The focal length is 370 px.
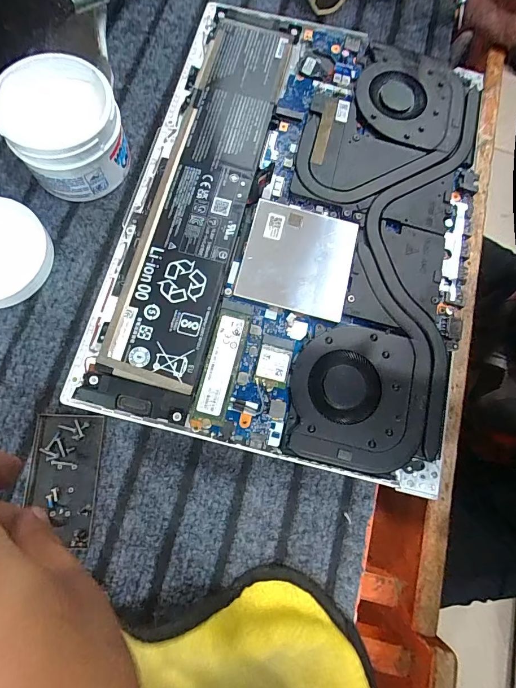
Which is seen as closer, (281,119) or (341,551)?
(341,551)

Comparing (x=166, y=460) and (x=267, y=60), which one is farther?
(x=267, y=60)

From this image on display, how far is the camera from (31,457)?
0.23 metres

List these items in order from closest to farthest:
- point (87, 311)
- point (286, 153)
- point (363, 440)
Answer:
point (363, 440) < point (87, 311) < point (286, 153)

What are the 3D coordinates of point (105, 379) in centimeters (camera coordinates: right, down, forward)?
(-9.7, 2.3, 23.0)

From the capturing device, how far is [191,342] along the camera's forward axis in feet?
0.79

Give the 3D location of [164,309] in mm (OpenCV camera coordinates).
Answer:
(-62, -23, 243)

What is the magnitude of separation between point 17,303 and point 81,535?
0.533 ft

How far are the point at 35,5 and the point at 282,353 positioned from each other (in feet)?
0.98

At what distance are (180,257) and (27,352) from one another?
0.12 meters

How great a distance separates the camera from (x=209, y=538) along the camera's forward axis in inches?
9.17

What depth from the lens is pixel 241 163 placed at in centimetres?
27.7

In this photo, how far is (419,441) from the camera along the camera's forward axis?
240mm

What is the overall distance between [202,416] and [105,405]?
0.203 feet

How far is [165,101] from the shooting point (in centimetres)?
31.0

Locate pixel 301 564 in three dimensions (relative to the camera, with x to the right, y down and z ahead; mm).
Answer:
(28, 142, 235)

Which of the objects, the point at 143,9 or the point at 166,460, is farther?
the point at 143,9

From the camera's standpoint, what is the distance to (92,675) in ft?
0.31

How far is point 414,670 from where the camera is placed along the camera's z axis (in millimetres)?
245

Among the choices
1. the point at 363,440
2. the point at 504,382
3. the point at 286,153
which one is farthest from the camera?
the point at 504,382

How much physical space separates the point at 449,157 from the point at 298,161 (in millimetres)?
121

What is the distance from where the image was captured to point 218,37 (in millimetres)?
304

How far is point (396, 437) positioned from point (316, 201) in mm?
178
